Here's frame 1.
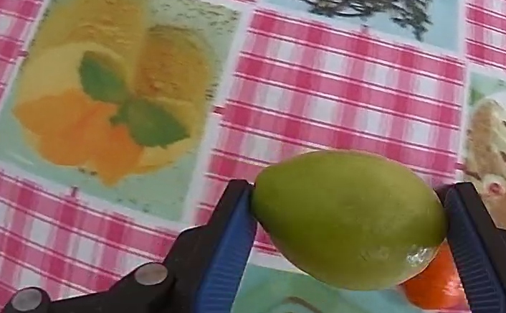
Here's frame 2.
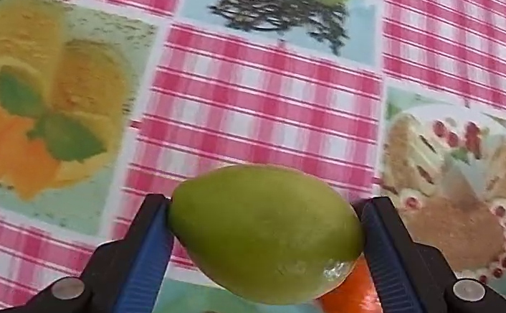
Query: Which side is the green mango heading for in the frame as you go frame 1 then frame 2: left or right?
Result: left
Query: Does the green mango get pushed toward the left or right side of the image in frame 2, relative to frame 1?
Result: left
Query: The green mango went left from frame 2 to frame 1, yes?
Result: no
